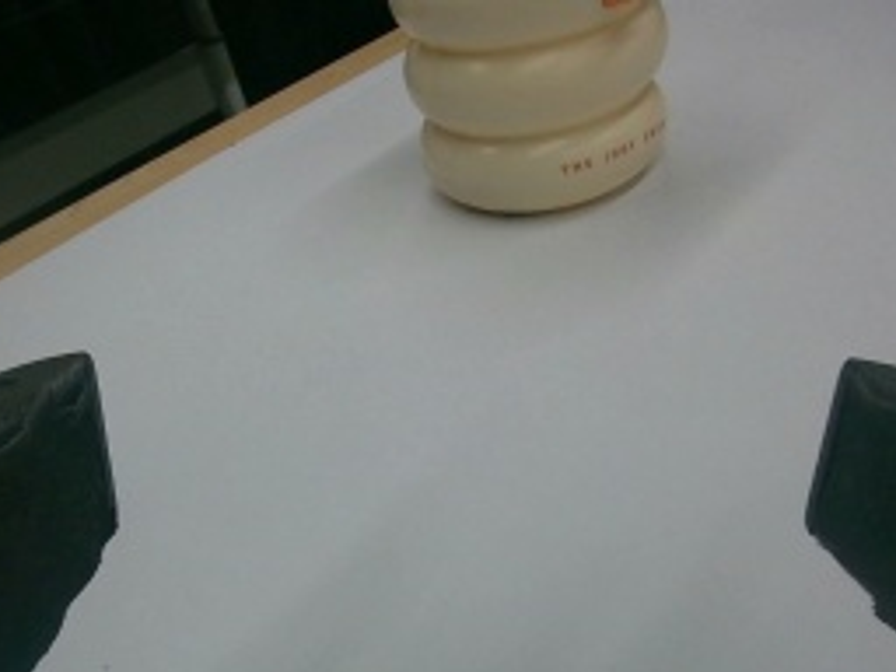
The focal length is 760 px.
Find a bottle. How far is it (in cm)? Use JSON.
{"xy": [537, 96], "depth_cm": 27.0}
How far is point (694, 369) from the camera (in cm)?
22.3
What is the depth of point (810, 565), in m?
0.168
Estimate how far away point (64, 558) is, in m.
0.081
